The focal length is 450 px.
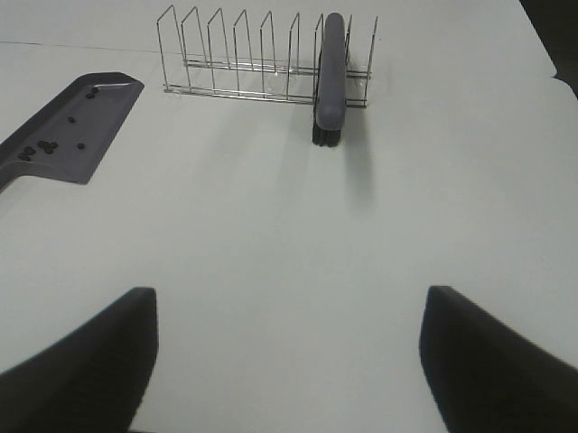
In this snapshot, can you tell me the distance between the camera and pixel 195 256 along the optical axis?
0.448m

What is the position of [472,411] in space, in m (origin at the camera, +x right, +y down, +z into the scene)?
(0.035, 0.040, 0.087)

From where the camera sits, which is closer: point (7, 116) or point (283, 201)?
point (283, 201)

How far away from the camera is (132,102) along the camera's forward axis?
641mm

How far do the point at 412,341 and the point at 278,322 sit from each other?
0.963 feet

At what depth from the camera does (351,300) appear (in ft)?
1.358

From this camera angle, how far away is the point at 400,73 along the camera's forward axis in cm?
71.3

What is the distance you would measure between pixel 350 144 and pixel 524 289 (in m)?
0.261

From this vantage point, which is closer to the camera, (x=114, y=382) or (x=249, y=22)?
(x=114, y=382)

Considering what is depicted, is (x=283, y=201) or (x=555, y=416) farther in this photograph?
(x=283, y=201)

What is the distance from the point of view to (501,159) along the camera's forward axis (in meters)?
0.563

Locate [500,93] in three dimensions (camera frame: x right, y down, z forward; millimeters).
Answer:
(312, -159, 673)

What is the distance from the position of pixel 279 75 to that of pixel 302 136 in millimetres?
159

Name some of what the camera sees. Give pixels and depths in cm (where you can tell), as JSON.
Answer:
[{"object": "brush", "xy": [328, 76]}, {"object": "rack", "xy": [244, 54], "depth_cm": 74.8}]

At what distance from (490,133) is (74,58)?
0.637 meters

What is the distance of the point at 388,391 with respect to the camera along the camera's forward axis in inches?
13.94

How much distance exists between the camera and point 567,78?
2.323 feet

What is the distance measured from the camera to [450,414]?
9.6 cm
